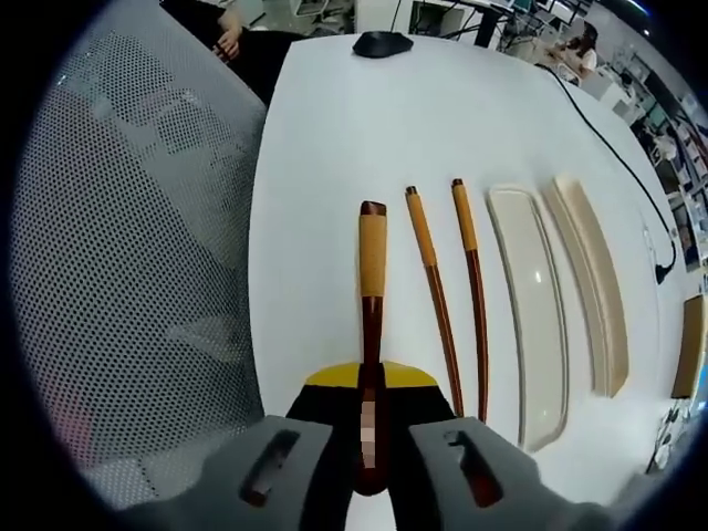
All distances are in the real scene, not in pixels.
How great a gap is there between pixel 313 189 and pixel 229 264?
3.74 inches

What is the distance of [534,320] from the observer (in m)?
0.143

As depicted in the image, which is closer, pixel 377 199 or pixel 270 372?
pixel 270 372

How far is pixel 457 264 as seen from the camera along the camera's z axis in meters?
0.156

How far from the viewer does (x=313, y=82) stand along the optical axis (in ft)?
0.725

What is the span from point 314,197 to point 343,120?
9.3 cm

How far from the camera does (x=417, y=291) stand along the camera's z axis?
0.494 feet

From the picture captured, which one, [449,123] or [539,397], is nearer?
[539,397]

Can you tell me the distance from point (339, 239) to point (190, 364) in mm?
142

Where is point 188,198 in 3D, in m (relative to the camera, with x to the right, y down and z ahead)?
(-0.138, -0.047, 0.140)

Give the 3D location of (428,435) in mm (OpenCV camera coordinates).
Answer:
(19, 52, 53)

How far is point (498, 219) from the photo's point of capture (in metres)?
0.166

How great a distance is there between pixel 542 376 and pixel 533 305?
61 millimetres

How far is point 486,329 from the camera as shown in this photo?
141 mm

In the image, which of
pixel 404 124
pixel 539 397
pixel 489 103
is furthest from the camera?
pixel 489 103

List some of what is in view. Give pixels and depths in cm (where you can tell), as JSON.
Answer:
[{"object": "white table", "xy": [332, 144], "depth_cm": 18.7}, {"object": "shallow cream lid", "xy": [531, 299], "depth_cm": 14.8}, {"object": "deeper case tray", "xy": [592, 277]}, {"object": "black mouse", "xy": [382, 44]}, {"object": "wooden spoon", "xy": [373, 266], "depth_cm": 13.3}, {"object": "grey mesh chair", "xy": [133, 221]}]

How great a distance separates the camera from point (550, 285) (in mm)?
150

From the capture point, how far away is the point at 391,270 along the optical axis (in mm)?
154
